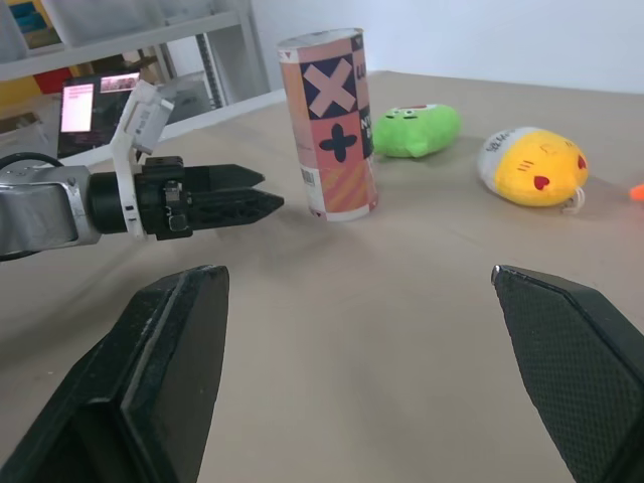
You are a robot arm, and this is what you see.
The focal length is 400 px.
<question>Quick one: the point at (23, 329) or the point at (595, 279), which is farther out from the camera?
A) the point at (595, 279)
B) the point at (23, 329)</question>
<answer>B</answer>
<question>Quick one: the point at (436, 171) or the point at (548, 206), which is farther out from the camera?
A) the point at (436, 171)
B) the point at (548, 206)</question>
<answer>A</answer>
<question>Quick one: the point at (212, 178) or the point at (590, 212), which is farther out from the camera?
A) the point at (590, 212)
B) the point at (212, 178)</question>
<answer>B</answer>
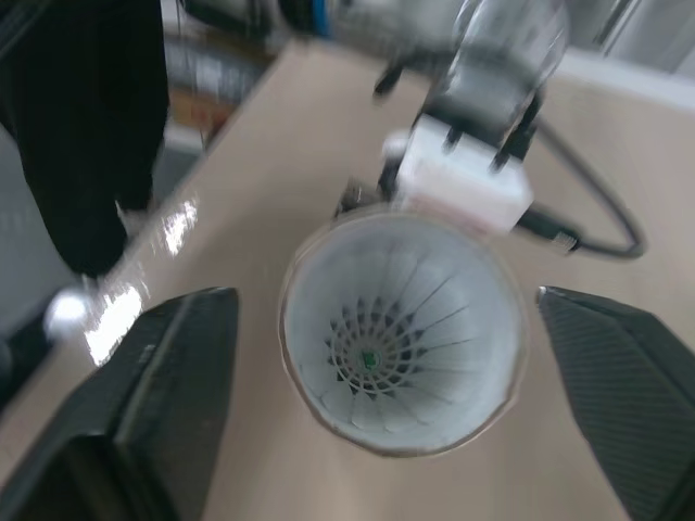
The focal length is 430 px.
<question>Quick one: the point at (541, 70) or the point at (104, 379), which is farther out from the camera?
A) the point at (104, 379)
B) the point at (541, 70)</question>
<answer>B</answer>
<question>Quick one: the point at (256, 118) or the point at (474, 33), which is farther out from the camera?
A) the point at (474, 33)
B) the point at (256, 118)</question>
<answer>B</answer>
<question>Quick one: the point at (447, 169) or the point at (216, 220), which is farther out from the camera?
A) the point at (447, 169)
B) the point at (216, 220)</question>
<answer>B</answer>
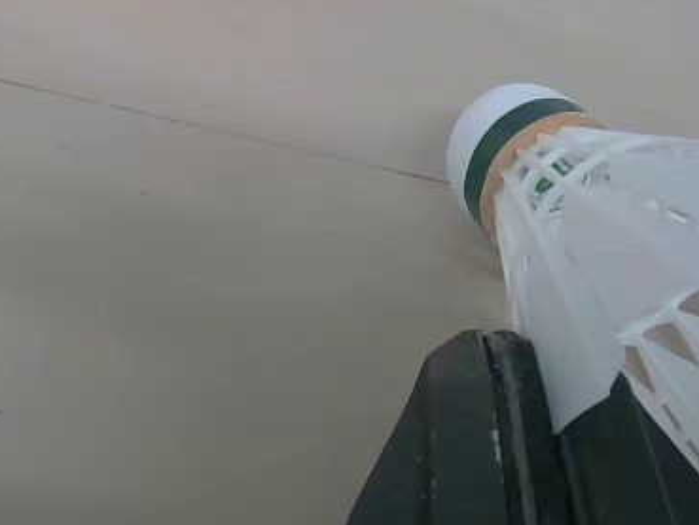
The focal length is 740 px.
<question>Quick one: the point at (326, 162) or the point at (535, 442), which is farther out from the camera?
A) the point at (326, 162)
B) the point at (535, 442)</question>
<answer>A</answer>
